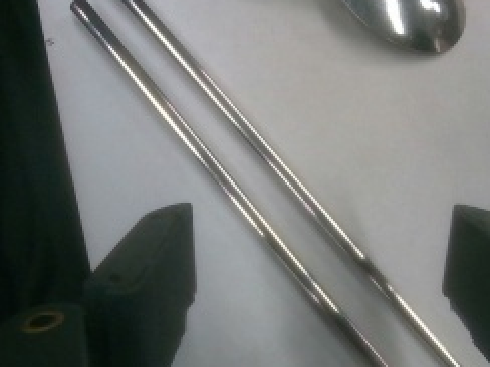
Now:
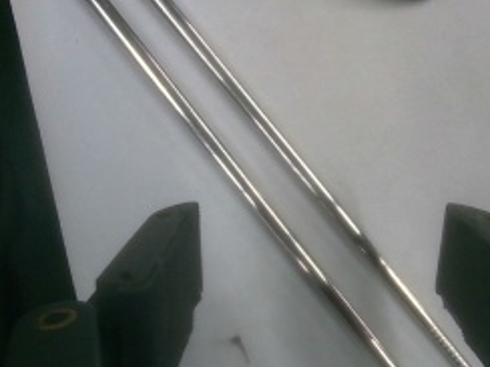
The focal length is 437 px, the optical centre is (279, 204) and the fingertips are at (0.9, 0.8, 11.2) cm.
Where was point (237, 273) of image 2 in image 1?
[266, 326]
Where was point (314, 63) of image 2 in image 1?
[332, 115]
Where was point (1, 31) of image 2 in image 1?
[38, 95]
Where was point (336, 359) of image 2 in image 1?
out of view
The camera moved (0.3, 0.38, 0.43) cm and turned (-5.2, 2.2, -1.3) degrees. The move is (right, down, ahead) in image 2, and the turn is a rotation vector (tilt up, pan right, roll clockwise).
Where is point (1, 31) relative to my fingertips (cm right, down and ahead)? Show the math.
Same point in image 1: (38, 95)
Lens distortion: small
With the camera's turn undone = (38, 95) rotated by (5.2, -2.2, 1.3) degrees = (11, 43)
Shift in y = 43 - 31 = 12 px
Pixels from centre = 43 - 204 = -161 px
Depth = (focal length × move down - pixels from centre × move ahead) / shift = (437 × 0.38 - (-161) × 0.43) / 12 = (166.06 - (-69.23)) / 12 = 235.29 / 12 = 19.6 cm
Right of the camera ≈ -12.6 cm
Down from the camera ≈ -7.9 cm
From the fingertips = (right, down, depth) - fingertips = (-12.6, -7.9, 19.6) - (0.9, 0.8, 11.2) = (-13.5, -8.7, 8.4) cm
Between the fingers? no
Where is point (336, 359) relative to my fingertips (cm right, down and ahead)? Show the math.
Same point in image 1: out of view, so can't triangulate
Estimated depth ≈ 13.8 cm
Right of the camera = (x - centre x) × depth / focal length = (336 - 279) × 13.8 / 437 = 1.8 cm
Down from the camera = (y - centre y) × depth / focal length = (359 - 204) × 13.8 / 437 = 4.9 cm
From the fingertips = (right, down, depth) - fingertips = (1.8, 4.9, 13.8) - (0.9, 0.8, 11.2) = (0.9, 4.1, 2.6) cm
Between the fingers? no
